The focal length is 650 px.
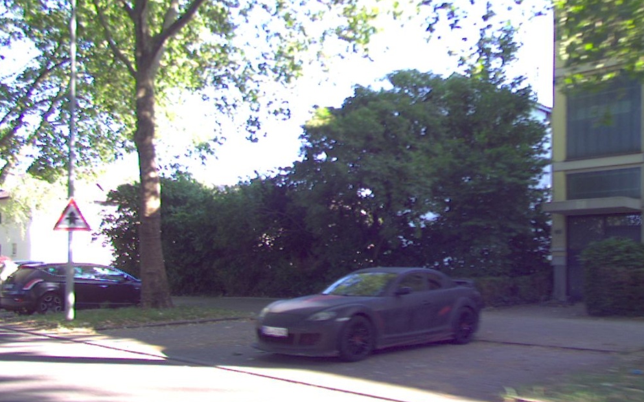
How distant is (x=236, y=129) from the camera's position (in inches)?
821

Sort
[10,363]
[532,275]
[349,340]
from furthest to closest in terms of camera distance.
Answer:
1. [532,275]
2. [10,363]
3. [349,340]

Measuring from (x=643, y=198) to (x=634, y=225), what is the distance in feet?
2.59

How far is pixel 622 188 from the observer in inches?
672

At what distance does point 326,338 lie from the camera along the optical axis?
28.7 ft

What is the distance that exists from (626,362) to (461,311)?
316 cm

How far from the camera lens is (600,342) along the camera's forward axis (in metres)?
10.2

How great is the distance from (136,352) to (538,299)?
450 inches

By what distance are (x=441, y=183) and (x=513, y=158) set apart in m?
2.97

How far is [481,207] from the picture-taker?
661 inches

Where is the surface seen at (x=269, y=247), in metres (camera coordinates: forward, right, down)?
(23.51, -1.80, 1.65)

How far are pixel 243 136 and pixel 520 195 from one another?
8.98m

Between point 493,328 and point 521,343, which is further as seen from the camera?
point 493,328

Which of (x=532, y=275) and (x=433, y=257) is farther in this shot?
(x=433, y=257)

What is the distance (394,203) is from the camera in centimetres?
1896

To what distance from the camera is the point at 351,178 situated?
17511 mm

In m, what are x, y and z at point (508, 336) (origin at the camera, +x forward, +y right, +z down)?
(11.31, 3.39, 2.39)

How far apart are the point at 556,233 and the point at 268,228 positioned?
9.62 metres

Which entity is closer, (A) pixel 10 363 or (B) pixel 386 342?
(B) pixel 386 342

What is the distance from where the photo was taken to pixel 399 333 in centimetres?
958

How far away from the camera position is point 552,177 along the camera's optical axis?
18613 millimetres

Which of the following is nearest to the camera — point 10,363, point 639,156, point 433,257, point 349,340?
point 349,340

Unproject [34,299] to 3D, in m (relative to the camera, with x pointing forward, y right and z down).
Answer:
(17.60, -7.29, 2.49)
